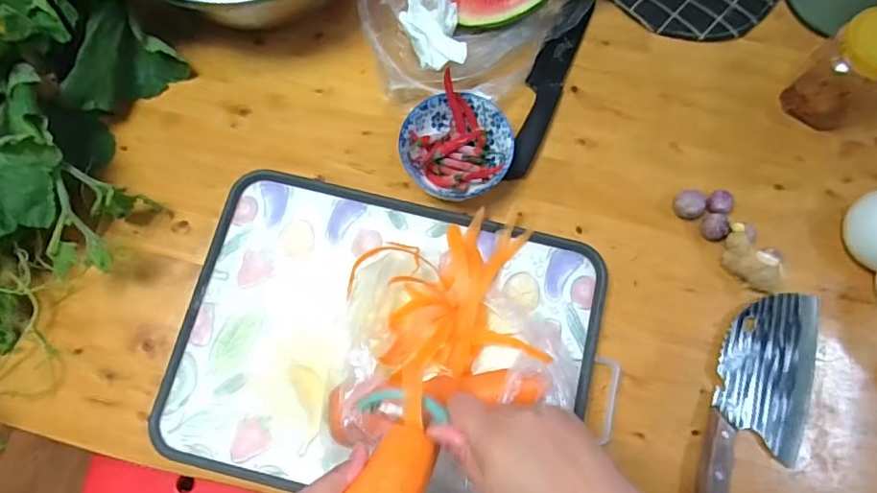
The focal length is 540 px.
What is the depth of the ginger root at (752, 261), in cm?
52.3
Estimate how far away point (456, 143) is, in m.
0.517
